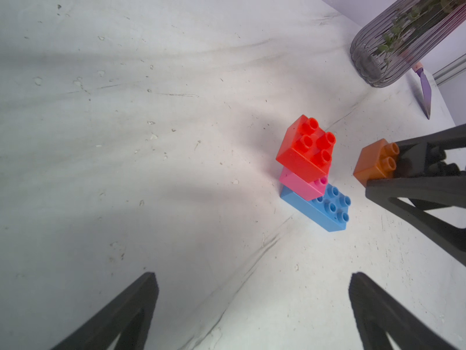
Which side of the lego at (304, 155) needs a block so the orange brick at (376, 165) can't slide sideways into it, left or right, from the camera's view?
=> Right.
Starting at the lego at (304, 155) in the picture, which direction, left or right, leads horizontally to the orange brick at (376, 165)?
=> Right.
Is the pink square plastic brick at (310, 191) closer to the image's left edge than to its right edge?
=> No.
